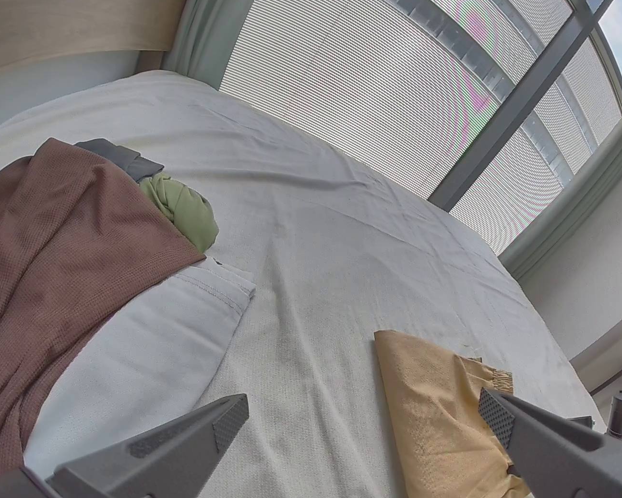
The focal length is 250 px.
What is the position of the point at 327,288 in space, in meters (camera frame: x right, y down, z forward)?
(0.023, 0.058, 0.362)

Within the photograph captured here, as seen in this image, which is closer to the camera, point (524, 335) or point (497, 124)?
point (524, 335)

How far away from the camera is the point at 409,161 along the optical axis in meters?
1.29

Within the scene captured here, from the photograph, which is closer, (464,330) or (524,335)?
(464,330)

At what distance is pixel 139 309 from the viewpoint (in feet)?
0.62

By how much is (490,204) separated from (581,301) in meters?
1.02

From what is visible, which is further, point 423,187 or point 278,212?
point 423,187

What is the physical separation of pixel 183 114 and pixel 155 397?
2.247ft

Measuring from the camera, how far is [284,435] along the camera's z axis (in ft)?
0.62

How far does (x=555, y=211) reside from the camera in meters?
1.20

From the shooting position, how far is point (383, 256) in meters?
0.51

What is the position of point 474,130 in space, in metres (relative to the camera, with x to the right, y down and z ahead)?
(0.903, -0.712, 1.168)

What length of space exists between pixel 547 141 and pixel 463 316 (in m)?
1.47

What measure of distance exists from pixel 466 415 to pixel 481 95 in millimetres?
1513

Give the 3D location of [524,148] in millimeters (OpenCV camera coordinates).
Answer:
(1231, -644, 1092)

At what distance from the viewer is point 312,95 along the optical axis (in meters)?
1.08

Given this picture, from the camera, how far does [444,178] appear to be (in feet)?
4.45

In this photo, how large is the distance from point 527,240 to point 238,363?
1956 millimetres

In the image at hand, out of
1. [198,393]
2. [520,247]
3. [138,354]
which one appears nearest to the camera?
[138,354]

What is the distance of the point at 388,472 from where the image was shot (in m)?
0.18

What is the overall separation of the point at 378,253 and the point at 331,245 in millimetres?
121

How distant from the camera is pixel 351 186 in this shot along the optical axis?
2.483 feet

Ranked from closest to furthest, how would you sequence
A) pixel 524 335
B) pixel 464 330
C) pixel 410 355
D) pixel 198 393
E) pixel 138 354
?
1. pixel 138 354
2. pixel 198 393
3. pixel 410 355
4. pixel 464 330
5. pixel 524 335
